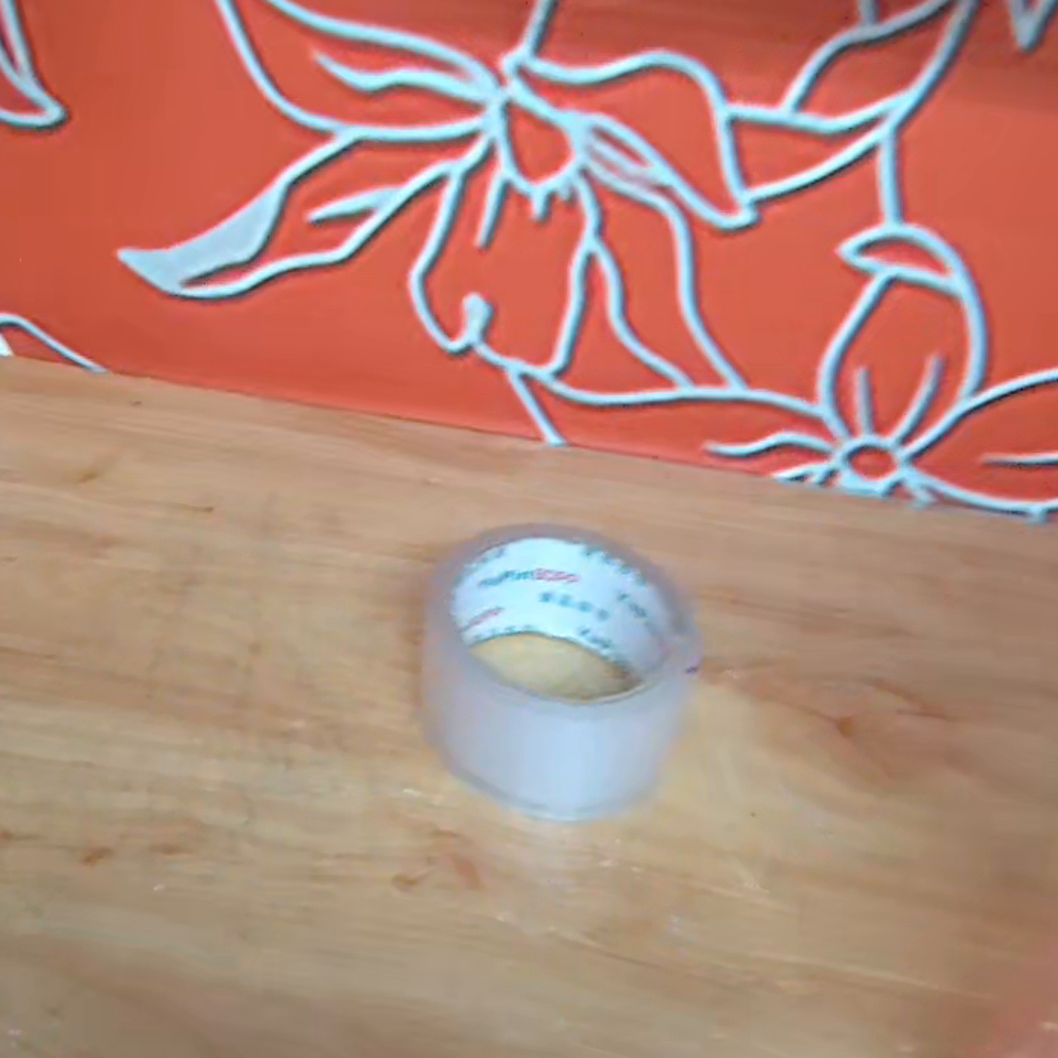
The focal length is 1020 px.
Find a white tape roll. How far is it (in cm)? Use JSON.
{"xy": [558, 756], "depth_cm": 31.9}
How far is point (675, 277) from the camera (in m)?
0.465
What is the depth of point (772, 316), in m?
0.467
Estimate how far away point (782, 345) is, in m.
0.474
